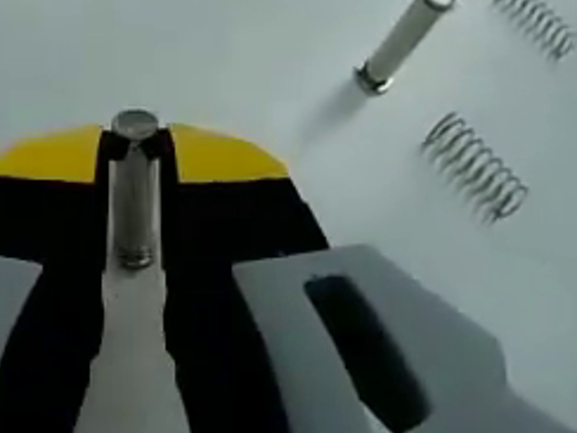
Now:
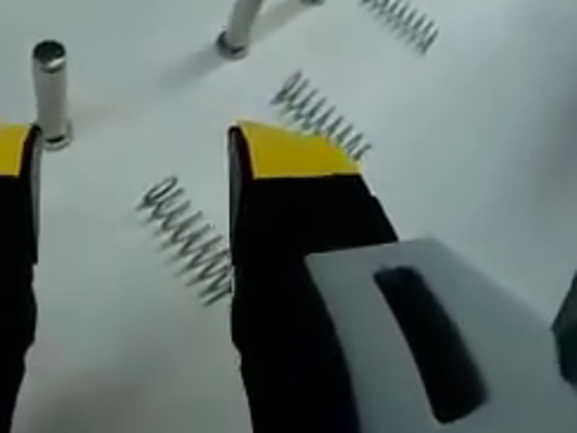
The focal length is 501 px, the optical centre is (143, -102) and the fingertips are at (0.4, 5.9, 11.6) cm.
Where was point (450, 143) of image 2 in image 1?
out of view
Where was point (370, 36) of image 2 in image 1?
[502, 45]
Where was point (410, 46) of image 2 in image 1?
[544, 52]
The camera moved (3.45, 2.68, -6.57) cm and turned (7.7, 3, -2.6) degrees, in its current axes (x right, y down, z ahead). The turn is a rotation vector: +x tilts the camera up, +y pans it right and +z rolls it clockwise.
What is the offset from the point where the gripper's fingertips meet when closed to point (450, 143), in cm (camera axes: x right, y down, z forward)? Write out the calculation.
Match in image 1: out of view, so can't triangulate
Depth by eye: about 19.3 cm
Right of the camera: about 15.3 cm
Down from the camera: about 12.1 cm
Offset = (right, down, depth) - fingertips = (15.3, 12.1, 19.3) - (0.4, 5.9, 11.6) = (14.9, 6.2, 7.7) cm
If I closed now, would that point be between the fingertips? no
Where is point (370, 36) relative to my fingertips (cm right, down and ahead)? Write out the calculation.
Match in image 1: (502, 45)
Lens distortion: too large to triangulate
Depth by eye: about 25.1 cm
Right of the camera: about 12.6 cm
Down from the camera: about 7.7 cm
Offset = (right, down, depth) - fingertips = (12.6, 7.7, 25.1) - (0.4, 5.9, 11.6) = (12.2, 1.8, 13.5) cm
If I closed now, would that point be between the fingertips? no
